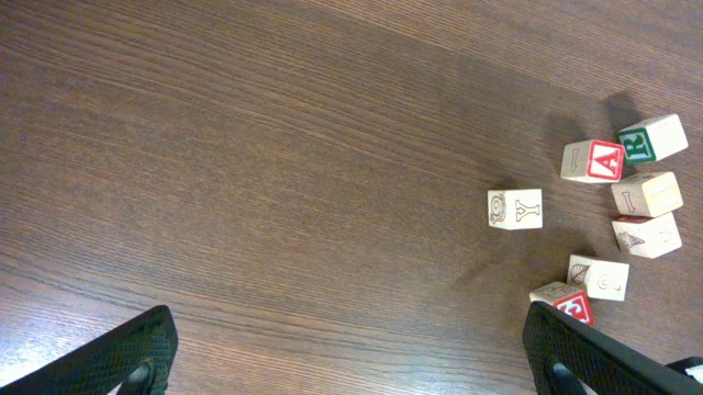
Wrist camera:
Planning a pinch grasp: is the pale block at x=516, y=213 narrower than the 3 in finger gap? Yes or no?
Yes.
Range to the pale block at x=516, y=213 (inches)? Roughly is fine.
11 in.
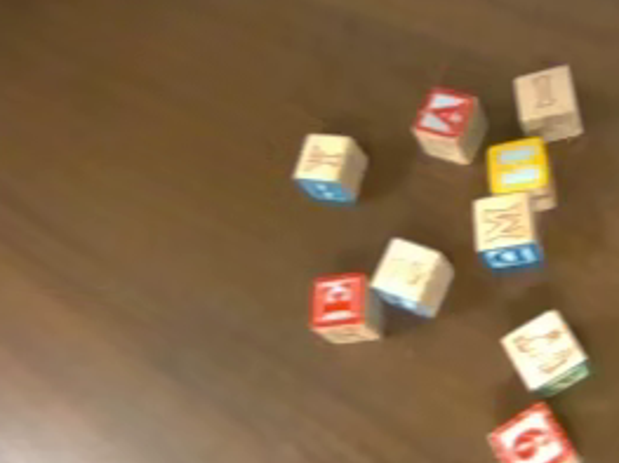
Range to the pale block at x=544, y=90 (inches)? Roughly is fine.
17 in.
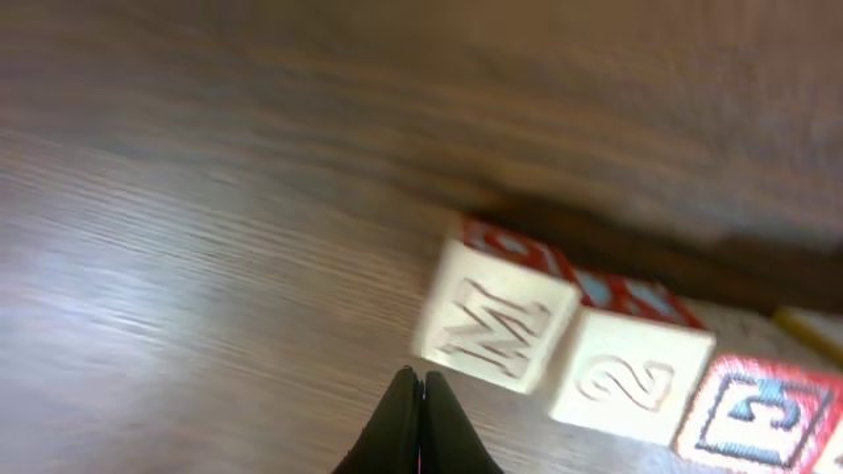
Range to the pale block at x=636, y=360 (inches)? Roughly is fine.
4 in.
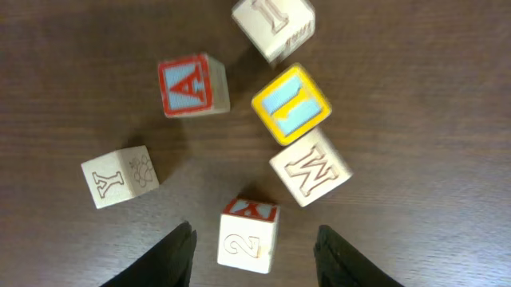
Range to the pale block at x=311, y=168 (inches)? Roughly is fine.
5 in.
